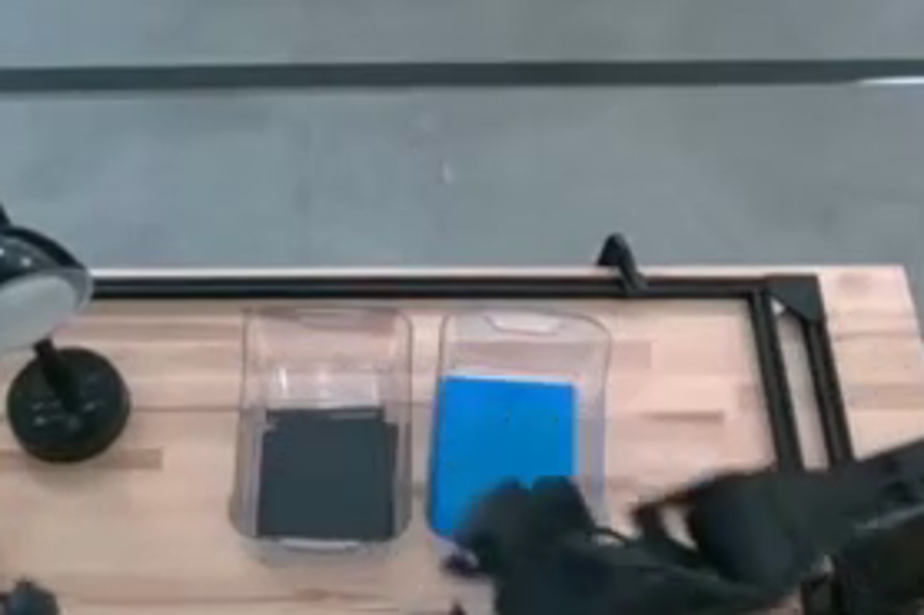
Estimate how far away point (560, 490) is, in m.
0.76
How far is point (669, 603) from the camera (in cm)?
59.4
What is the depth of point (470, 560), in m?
0.66
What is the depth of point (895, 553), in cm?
85.9
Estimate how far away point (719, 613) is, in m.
0.58
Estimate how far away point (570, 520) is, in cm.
75.0
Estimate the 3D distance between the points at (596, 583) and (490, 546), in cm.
10.1
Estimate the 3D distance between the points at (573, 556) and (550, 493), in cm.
17.1
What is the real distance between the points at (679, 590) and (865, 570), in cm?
38.7
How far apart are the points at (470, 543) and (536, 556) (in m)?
0.08
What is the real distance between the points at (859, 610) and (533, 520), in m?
0.40
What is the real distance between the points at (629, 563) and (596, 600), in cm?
3.4
